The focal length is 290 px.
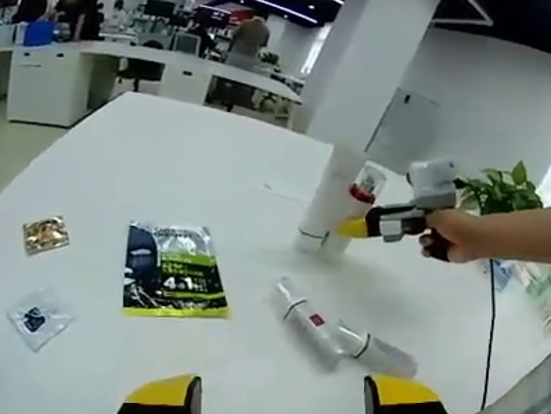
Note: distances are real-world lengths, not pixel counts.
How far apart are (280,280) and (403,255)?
36.6 cm

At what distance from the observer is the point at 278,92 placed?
2.44 m

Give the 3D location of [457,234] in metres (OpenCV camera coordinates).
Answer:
(0.251, 0.031, 0.346)

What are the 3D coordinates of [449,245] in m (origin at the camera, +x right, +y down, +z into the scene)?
(0.260, 0.051, 0.380)

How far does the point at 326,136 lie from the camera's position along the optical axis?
2.76m

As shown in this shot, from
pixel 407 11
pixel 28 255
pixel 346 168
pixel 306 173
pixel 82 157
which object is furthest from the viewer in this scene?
pixel 407 11

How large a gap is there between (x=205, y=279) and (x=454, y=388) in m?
0.40

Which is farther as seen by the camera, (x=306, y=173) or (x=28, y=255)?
(x=306, y=173)

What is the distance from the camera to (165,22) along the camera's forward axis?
385.5 centimetres

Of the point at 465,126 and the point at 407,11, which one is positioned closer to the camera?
the point at 407,11

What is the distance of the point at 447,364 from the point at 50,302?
0.54m

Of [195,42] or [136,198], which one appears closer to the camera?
[136,198]

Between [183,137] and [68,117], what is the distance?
2.14 metres

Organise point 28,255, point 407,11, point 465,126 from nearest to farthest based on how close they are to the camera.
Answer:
1. point 28,255
2. point 407,11
3. point 465,126

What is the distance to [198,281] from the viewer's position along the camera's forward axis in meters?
0.33

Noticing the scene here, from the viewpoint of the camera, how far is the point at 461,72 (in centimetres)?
251.8

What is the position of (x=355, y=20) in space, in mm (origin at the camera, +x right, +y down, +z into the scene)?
(725, -1783, 2272)

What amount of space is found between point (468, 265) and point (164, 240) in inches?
32.40

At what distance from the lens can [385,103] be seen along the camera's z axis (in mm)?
2646

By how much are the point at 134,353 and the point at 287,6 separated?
6.08m

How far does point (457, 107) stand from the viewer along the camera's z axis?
8.313 ft

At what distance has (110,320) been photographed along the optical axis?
0.24 m

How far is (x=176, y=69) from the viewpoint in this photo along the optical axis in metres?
2.05
